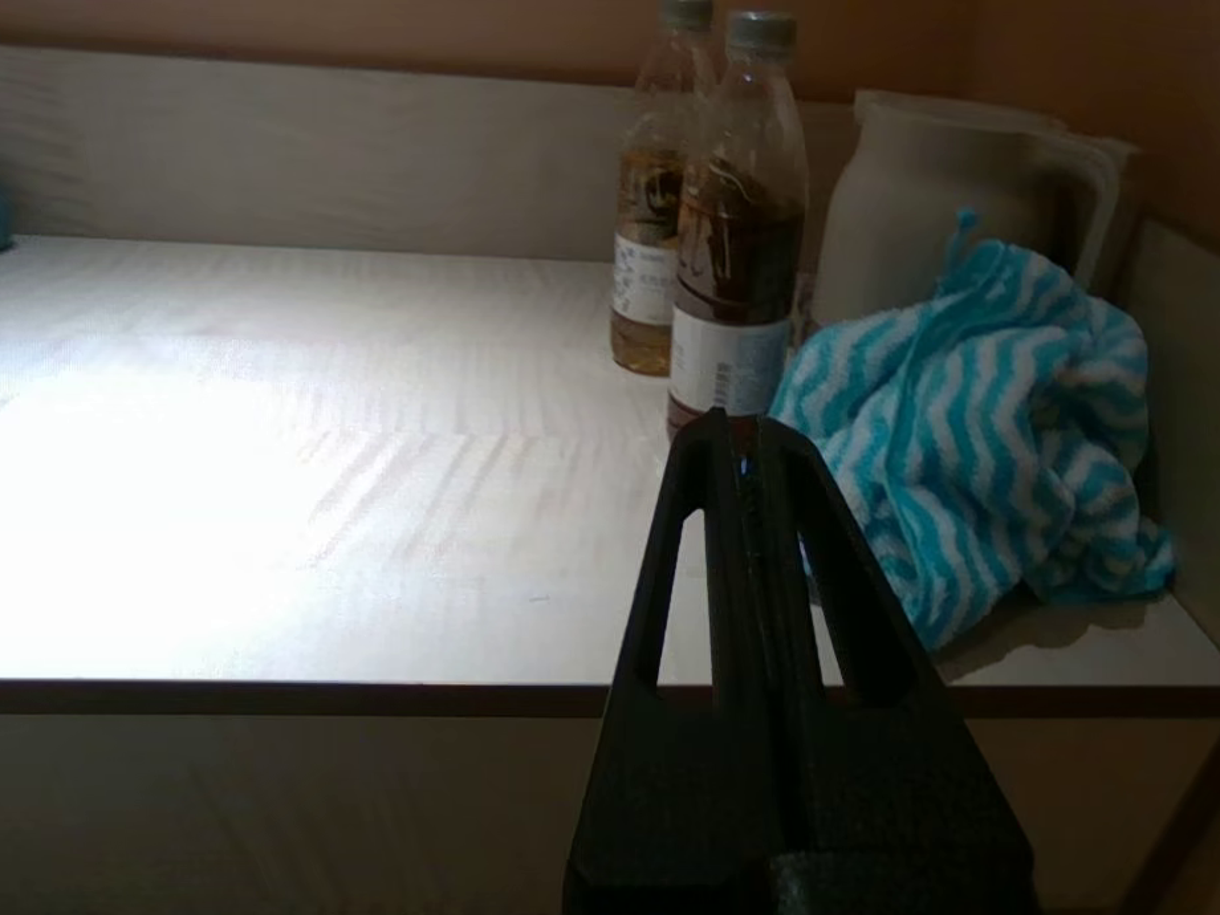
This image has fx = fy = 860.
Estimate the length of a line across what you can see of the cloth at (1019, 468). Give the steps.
Physical span ≈ 17.0 cm
Opposite edges: (911, 306), (1107, 599)
Apparent span = √((1107 − 911)² + (599 − 306)²) = 353 px
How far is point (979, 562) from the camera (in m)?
0.365
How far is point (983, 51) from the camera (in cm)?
68.3
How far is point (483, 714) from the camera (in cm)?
35.5
